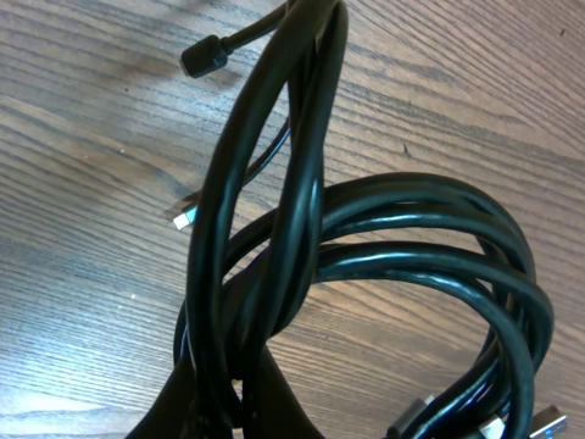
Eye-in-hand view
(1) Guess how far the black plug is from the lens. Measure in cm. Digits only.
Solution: 21.0
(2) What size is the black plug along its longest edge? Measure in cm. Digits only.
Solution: 2.5
